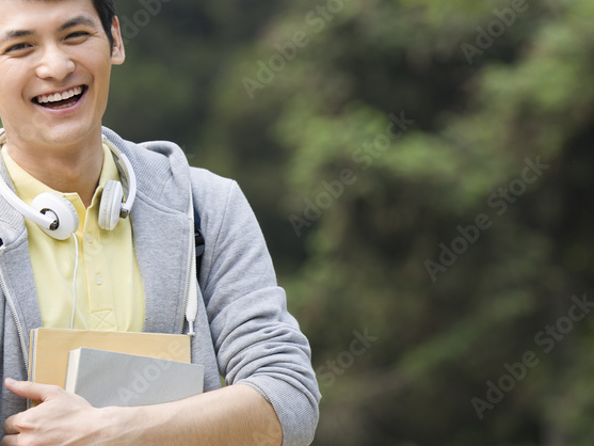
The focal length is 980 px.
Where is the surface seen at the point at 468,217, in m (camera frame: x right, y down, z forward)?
(1.50, -0.05, 8.69)

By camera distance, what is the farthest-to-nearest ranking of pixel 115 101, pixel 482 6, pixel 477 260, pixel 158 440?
pixel 115 101
pixel 477 260
pixel 482 6
pixel 158 440

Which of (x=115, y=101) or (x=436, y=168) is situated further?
(x=115, y=101)

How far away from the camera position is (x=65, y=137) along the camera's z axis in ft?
5.30

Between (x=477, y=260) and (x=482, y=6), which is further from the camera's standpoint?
(x=477, y=260)

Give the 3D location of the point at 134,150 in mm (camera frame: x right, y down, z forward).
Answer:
(-298, -133, 1782)

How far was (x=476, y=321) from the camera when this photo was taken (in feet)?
30.5

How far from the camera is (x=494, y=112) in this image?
852 cm

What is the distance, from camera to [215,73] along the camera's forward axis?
522 inches

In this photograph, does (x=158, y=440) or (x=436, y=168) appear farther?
(x=436, y=168)

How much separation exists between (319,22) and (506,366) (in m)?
3.68

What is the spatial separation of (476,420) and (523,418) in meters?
0.49

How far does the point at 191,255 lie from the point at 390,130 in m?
7.55

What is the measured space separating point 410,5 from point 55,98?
7568mm

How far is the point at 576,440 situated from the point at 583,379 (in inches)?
40.1

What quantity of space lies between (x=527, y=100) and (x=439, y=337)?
8.39ft

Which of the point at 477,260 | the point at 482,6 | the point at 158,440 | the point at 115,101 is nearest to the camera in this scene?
the point at 158,440

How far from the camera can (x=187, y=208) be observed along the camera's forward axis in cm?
174

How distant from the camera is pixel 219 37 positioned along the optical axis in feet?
44.9

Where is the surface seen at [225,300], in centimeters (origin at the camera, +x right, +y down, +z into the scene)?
(-12, 13, 169)

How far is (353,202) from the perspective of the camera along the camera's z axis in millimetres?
8606

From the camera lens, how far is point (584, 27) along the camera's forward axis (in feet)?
25.5

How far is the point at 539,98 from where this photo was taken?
26.3 ft
